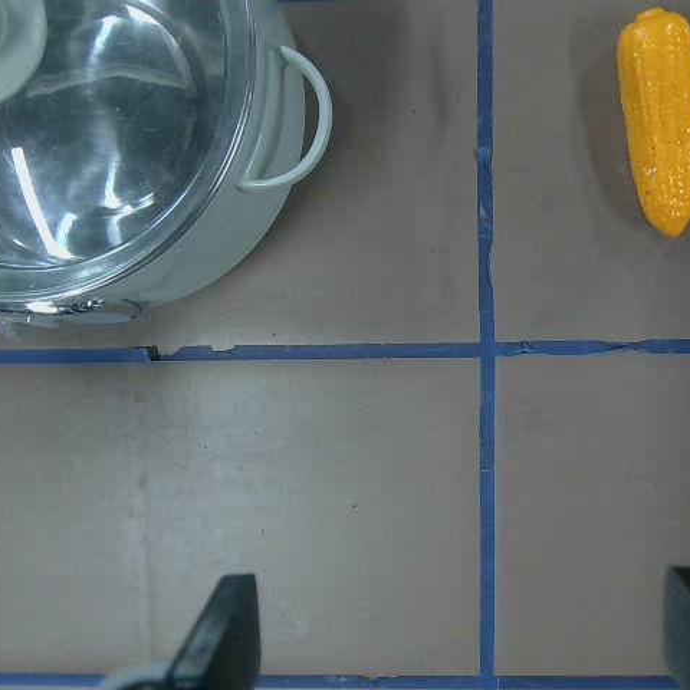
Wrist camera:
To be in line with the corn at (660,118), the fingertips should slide 0.142 metres right.
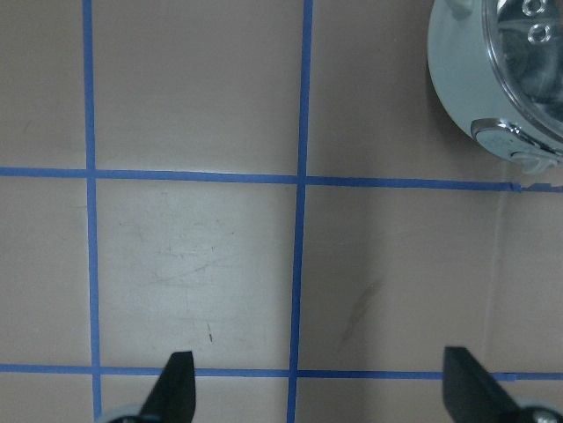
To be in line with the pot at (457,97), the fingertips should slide 0.158 metres right.
